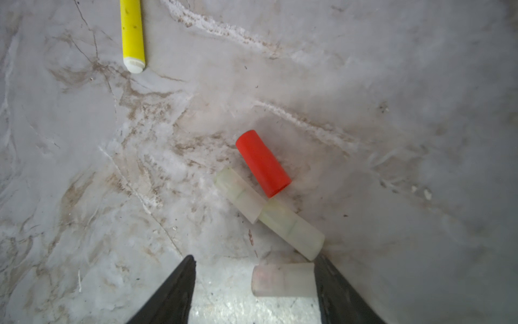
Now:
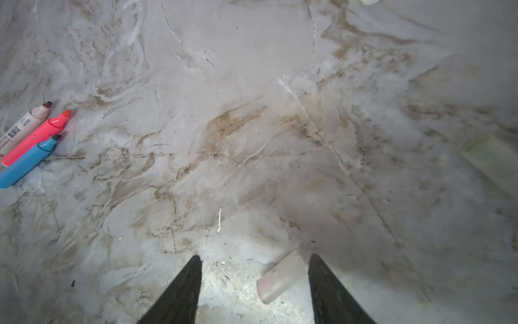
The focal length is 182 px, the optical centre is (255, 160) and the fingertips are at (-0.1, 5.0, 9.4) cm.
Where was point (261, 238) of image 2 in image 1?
[107, 288]
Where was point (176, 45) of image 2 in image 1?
[35, 137]
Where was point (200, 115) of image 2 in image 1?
[56, 193]
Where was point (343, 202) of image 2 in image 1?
[150, 238]
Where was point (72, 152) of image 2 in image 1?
out of view
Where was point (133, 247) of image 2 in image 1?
out of view
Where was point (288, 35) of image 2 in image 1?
[100, 109]
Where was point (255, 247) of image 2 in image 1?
[104, 297]
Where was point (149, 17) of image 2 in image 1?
[16, 118]
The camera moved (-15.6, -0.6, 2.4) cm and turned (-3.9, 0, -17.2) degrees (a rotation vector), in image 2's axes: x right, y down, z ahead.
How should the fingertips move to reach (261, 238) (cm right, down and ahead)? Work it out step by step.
Match in image 1: (107, 288)
Lens distortion: small
With the camera's turn undone = (107, 288) rotated by (3.9, 0, 17.2) degrees = (84, 224)
Parallax in x = 84 - 261 = -177 px
Pixels from centre = 84 - 255 = -171 px
Depth = (focal length × move right - pixels from centre × move ahead) / parallax = (182 × (-15.6) - (-171) × 2.4) / (-177) = (-2839.2 - (-410.4)) / (-177) = -2428.8 / (-177) = 13.7 cm
Right of the camera ≈ 0.5 cm
Down from the camera ≈ 5.6 cm
Offset = (right, down, depth) - fingertips = (0.5, 5.6, 13.7) - (-0.1, 5.0, 9.4) = (0.6, 0.6, 4.3) cm
Is that point where the fingertips would close? no
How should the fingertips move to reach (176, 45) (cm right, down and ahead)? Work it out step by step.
Match in image 1: (35, 137)
Lens distortion: small
With the camera's turn undone = (35, 137) rotated by (3.9, 0, 17.2) degrees = (49, 59)
Parallax in x = 49 - 176 = -127 px
Pixels from centre = 49 - 255 = -206 px
Depth = (focal length × move right - pixels from centre × move ahead) / parallax = (182 × (-15.6) - (-206) × 2.4) / (-127) = (-2839.2 - (-494.4)) / (-127) = -2344.8 / (-127) = 18.5 cm
Right of the camera ≈ -8.0 cm
Down from the camera ≈ -10.9 cm
Offset = (right, down, depth) - fingertips = (-8.0, -10.9, 18.5) - (-0.1, 5.0, 9.4) = (-7.9, -15.9, 9.1) cm
Is that point where the fingertips would close? no
